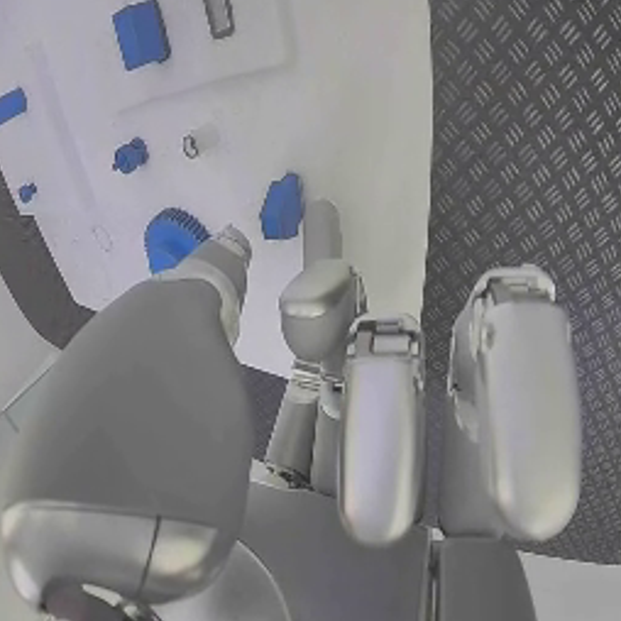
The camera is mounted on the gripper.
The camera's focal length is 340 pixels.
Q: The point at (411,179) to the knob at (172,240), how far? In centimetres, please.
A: around 13.4 centimetres
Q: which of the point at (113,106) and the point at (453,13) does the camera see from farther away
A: the point at (113,106)
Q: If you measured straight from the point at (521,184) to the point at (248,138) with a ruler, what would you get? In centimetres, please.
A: around 11.5 centimetres
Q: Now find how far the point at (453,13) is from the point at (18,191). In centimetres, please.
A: around 35.6 centimetres
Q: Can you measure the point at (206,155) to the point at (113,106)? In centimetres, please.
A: around 6.5 centimetres
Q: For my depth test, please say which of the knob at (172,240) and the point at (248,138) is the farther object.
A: the knob at (172,240)
